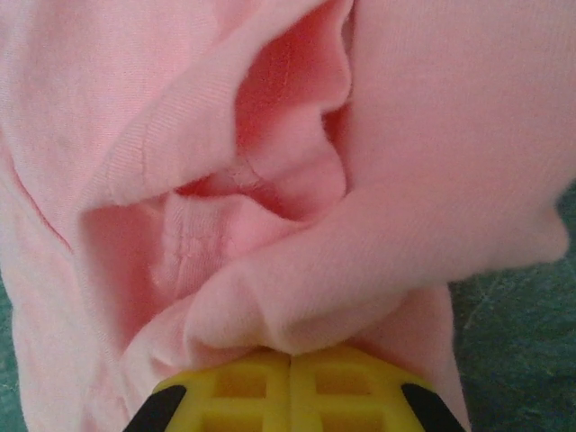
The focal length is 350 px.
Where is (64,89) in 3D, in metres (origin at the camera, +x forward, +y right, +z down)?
(0.123, -0.080, -0.043)

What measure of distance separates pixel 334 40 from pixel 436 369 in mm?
80

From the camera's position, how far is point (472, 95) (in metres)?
0.075

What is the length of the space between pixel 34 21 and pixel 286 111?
0.097 m

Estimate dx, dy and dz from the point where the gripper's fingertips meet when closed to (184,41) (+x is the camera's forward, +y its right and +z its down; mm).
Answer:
(3, -30, -82)

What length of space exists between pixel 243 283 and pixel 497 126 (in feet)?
0.203

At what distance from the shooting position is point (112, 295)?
0.329 ft

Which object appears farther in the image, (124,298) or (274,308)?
(124,298)

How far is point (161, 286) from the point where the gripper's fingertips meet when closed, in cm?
4.2

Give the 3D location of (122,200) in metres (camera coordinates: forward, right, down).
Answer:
(0.090, -0.043, -0.003)

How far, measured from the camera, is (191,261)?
96 mm

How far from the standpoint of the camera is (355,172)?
0.270 ft

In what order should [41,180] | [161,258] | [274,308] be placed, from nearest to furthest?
[274,308] < [161,258] < [41,180]

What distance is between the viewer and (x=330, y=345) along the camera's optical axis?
73mm

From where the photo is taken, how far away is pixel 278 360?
7.2 cm

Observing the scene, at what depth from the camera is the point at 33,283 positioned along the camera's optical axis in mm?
160

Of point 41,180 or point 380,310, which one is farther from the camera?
point 41,180

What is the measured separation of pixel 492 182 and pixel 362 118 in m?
0.031

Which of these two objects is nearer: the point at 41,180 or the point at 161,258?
the point at 161,258

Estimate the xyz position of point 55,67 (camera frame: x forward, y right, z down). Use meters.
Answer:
(0.120, -0.082, -0.050)

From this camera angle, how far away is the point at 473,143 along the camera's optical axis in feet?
0.241

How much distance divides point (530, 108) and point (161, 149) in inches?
3.17

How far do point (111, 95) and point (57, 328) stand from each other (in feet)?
0.362

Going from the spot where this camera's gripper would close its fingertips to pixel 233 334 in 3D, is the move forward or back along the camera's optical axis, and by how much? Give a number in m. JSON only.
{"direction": "back", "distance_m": 0.022}

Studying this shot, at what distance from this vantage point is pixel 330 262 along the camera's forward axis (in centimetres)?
6.9

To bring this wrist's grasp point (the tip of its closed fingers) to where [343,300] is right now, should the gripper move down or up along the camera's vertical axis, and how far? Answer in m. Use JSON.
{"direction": "up", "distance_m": 0.018}

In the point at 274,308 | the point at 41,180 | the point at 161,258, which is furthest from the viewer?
the point at 41,180
